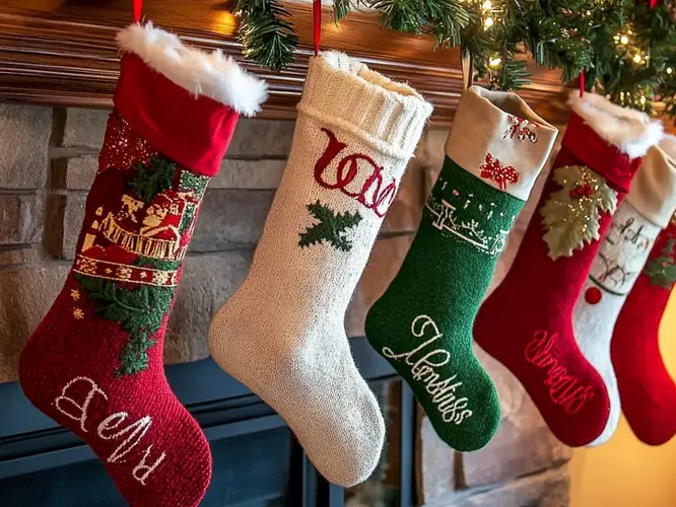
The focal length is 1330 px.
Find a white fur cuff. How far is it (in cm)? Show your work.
Location: (195, 68)
Edges: (119, 31), (263, 101)
Apparent size = √((263 - 119)² + (101 - 31)²) = 160 px
Actual size ≈ 16.2 cm
Depth = focal length × actual size / apparent size = 1330 × 16.2 / 160 = 134.7 cm
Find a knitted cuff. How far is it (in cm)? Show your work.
Location: (364, 103)
Edges: (308, 73), (421, 134)
Apparent size = √((421 - 308)² + (134 - 73)²) = 128 px
Actual size ≈ 14.0 cm
Depth = focal length × actual size / apparent size = 1330 × 14.0 / 128 = 145.5 cm
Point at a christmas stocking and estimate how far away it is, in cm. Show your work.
Location: (322, 263)
Edges: (316, 466), (352, 59)
Apparent size = √((352 - 316)² + (466 - 59)²) = 409 px
Actual size ≈ 45.9 cm
Depth = focal length × actual size / apparent size = 1330 × 45.9 / 409 = 149.3 cm
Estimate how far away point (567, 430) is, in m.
1.800
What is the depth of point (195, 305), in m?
1.683
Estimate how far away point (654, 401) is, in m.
1.956
